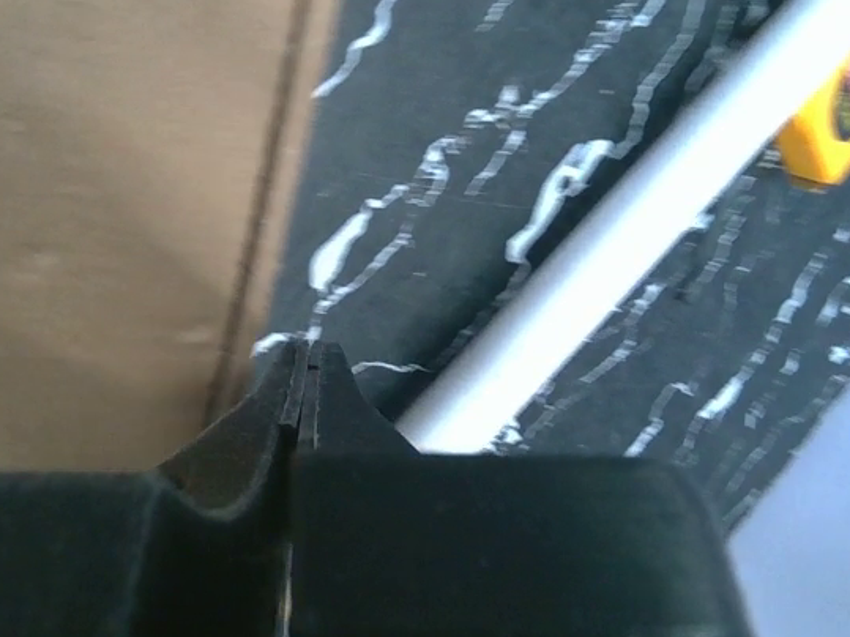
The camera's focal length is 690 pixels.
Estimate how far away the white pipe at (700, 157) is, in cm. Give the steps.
True span ≈ 2.6 cm
Opposite edges: (671, 130), (728, 184)
Apparent span = √((728 - 671)² + (184 - 130)²) = 79 px
Depth = focal length · true span / apparent span = 690 · 2.6 / 79 = 22.7 cm
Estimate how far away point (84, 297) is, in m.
0.166
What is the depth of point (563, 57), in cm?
21.1
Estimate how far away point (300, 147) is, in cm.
18.0
